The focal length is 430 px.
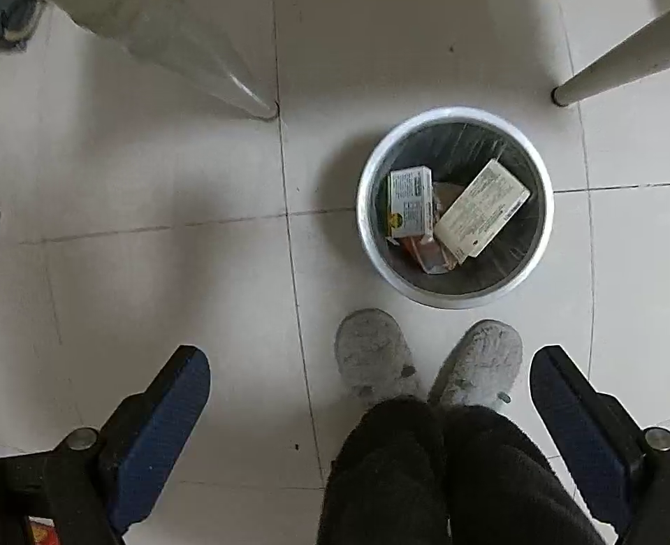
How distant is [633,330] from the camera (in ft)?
2.506

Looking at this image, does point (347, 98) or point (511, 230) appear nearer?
point (511, 230)

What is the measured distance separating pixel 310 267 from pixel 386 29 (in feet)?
1.556

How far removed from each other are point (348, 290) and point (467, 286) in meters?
0.267

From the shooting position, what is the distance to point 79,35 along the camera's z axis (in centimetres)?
75.1

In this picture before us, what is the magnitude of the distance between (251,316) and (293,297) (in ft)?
0.285

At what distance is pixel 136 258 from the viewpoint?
79.6 centimetres

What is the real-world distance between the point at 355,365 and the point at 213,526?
0.543m

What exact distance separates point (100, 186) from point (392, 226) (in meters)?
0.597

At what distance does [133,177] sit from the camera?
779 millimetres

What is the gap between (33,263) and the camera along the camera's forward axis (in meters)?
0.811

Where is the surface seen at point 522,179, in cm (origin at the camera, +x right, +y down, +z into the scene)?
(25.1, -12.1, 53.2)

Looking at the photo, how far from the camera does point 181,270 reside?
31.29 inches

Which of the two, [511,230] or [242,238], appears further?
[242,238]

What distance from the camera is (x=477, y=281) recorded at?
1.846 ft

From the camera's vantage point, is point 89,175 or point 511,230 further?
point 89,175

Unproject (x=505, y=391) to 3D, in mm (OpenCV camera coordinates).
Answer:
(303, 220, 721)

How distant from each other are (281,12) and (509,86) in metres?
0.471

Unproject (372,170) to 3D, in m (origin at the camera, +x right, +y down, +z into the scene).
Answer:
(0.048, -0.130, 0.541)

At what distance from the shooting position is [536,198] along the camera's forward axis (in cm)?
51.0

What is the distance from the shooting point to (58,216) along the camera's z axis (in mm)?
795
